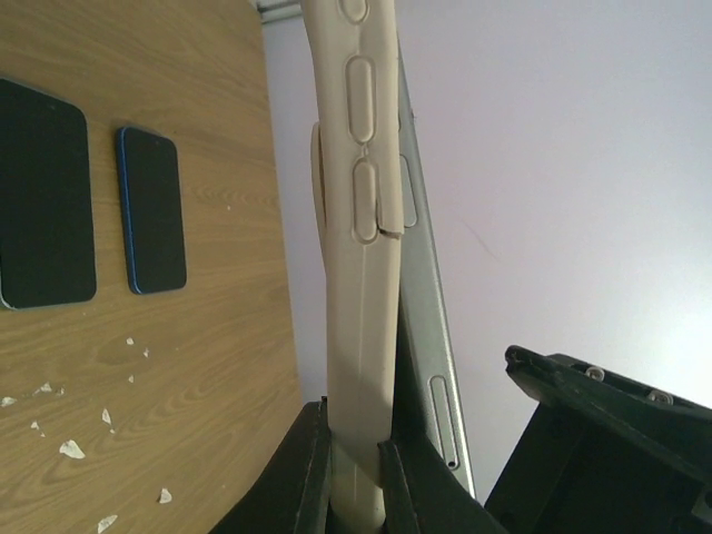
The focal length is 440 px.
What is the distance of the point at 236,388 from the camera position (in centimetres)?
52.8

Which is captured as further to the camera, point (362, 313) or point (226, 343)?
point (226, 343)

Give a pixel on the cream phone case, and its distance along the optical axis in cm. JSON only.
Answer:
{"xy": [362, 223], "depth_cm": 6.5}

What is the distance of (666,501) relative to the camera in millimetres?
131

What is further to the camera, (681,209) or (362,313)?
(681,209)

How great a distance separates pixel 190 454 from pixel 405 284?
43.4cm

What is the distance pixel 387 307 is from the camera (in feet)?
0.23

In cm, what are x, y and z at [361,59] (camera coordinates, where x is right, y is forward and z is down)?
(0.1, 6.0, -3.0)

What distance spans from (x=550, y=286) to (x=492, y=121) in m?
0.27

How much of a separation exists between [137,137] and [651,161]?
2.164 ft

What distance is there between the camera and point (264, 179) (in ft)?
2.12

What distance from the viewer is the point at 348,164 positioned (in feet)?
0.21

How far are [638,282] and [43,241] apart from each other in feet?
2.35

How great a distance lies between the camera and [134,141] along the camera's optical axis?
377 millimetres

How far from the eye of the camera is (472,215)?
682 mm

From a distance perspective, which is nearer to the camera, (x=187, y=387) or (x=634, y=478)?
(x=634, y=478)

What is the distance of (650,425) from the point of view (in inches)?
4.45

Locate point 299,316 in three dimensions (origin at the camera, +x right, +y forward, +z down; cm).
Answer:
(-9.2, 74.1, 7.6)
